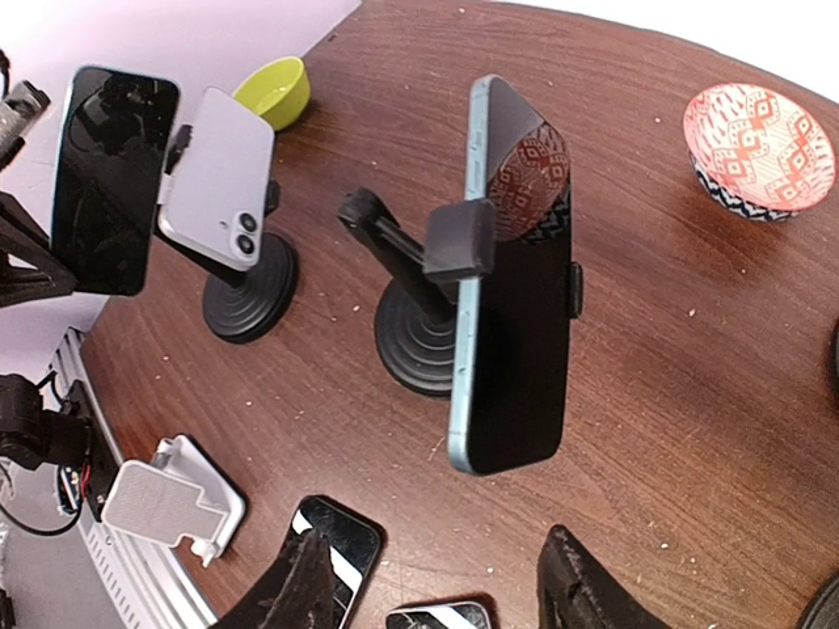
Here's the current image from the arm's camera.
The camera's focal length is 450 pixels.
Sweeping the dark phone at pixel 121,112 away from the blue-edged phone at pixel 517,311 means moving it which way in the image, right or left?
Left.
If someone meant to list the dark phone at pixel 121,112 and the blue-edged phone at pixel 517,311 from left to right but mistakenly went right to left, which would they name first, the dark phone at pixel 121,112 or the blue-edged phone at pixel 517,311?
The blue-edged phone.
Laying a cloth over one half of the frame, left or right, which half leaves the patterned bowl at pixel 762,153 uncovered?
Left.
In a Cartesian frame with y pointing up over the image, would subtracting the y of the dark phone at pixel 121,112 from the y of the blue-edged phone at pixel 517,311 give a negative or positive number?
Negative.
